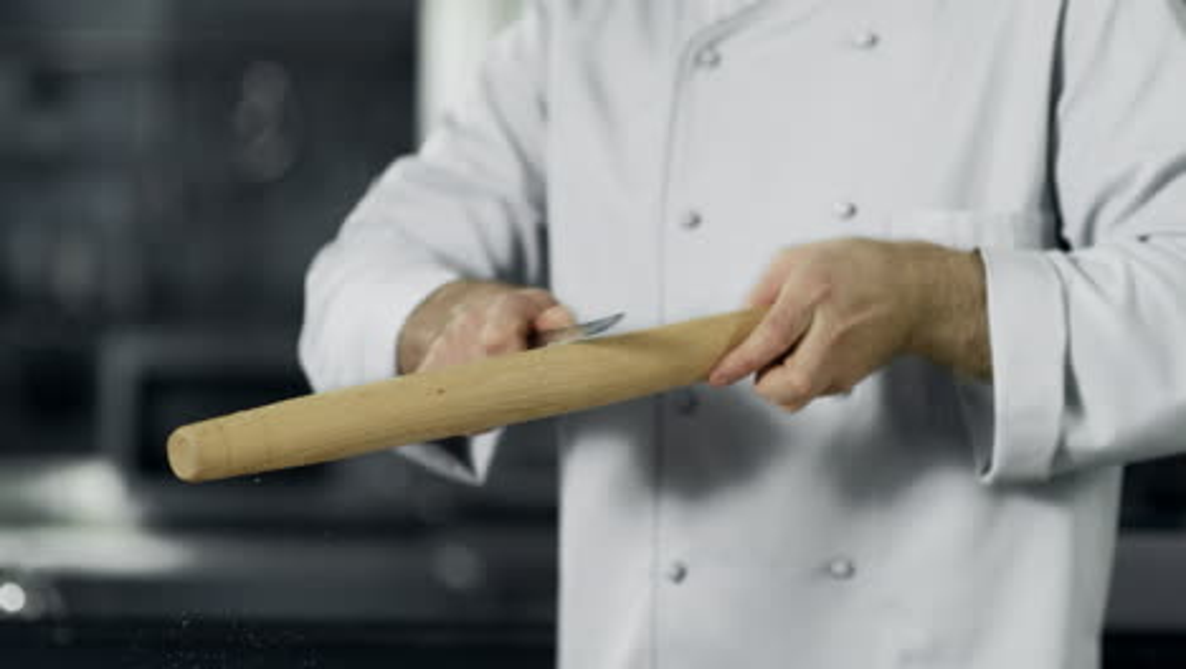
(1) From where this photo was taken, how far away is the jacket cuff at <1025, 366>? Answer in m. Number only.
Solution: 1.509
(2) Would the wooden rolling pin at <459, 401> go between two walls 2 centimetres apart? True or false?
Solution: False
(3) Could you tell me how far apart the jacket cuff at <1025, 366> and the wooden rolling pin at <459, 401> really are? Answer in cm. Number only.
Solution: 38.8
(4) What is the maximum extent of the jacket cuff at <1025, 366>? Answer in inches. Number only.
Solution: 5.7
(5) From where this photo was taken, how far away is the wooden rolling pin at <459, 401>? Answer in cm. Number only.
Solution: 134.8
